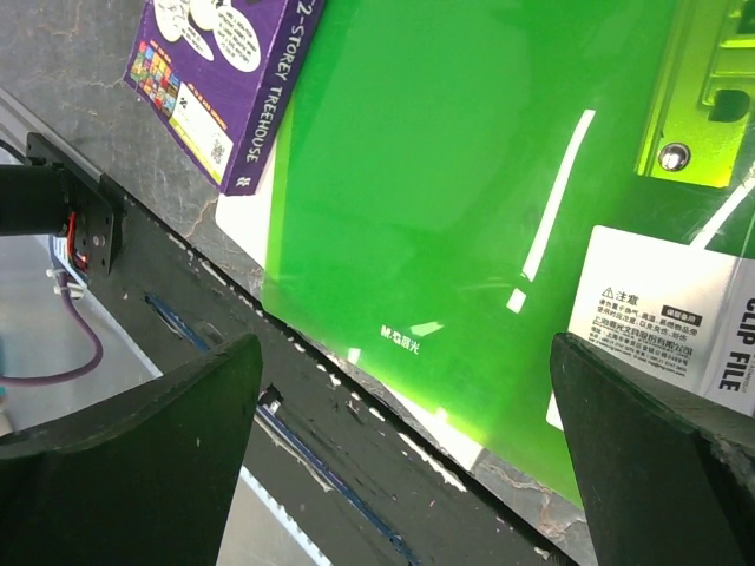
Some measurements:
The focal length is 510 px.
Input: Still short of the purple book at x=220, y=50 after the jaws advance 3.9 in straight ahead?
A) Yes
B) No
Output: A)
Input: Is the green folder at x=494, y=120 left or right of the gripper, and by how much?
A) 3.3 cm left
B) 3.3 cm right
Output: B)
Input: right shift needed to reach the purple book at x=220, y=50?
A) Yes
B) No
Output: B)
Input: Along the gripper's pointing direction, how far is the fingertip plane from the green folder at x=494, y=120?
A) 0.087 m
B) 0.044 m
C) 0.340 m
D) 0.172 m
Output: A)
